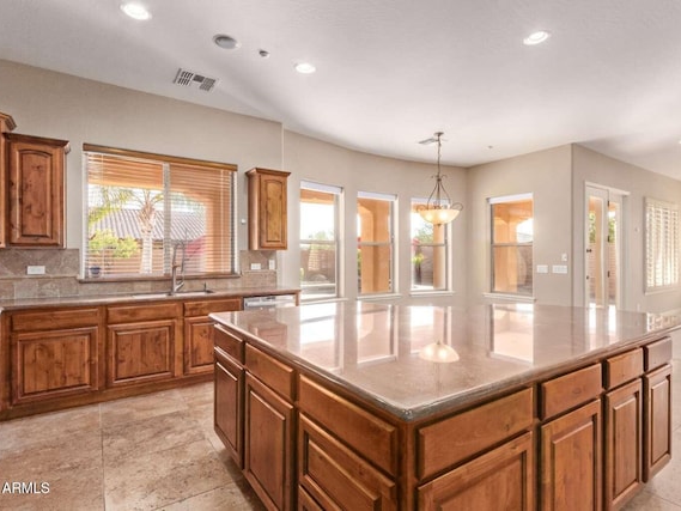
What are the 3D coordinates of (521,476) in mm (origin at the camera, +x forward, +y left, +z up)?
(1264, -603, -737)

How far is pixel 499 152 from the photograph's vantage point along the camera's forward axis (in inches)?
231

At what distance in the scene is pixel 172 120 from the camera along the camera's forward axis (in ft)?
13.7

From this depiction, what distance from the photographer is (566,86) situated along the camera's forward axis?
3.55 metres

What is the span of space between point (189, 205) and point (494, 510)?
159 inches

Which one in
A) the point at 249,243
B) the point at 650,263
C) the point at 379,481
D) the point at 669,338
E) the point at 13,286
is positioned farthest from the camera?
the point at 650,263

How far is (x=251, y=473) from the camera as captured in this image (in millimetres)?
1889

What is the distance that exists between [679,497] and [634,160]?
19.8 ft

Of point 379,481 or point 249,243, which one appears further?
point 249,243

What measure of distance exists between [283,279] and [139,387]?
2.04 m

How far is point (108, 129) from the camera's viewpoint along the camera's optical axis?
151 inches

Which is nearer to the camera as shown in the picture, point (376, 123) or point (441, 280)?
point (376, 123)

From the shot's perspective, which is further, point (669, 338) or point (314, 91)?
point (314, 91)

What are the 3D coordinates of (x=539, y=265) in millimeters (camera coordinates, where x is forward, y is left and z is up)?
(5713, -2997, -144)

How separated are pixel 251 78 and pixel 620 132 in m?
4.57

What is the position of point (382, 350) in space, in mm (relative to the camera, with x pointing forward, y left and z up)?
(1508, -166, -373)

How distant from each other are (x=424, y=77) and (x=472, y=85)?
51cm

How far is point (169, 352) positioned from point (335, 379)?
116 inches

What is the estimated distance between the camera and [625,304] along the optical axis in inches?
253

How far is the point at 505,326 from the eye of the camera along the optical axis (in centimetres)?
200

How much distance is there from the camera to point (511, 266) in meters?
6.36

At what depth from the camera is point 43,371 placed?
10.2 ft

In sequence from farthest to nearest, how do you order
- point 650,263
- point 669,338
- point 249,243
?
point 650,263, point 249,243, point 669,338
